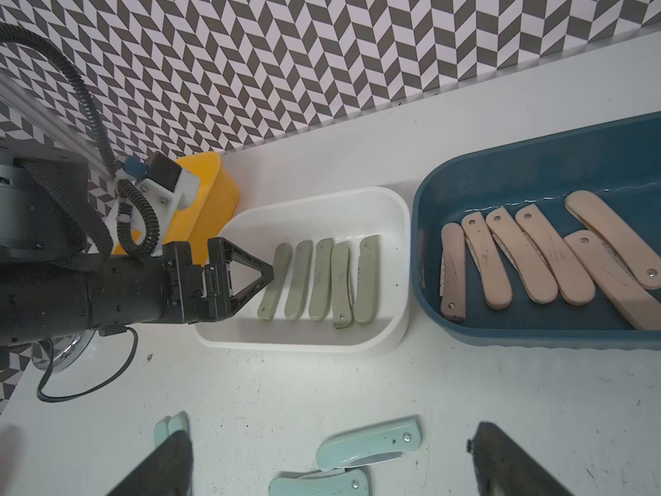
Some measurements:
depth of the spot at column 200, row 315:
264 mm
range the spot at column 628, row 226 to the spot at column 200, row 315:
368 mm
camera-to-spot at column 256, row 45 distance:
469 mm
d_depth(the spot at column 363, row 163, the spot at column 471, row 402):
186 mm
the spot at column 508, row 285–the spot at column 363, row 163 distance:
238 mm
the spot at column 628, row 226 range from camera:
281 mm
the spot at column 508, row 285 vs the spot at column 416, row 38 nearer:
the spot at column 508, row 285
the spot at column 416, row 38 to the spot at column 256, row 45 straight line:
226 mm
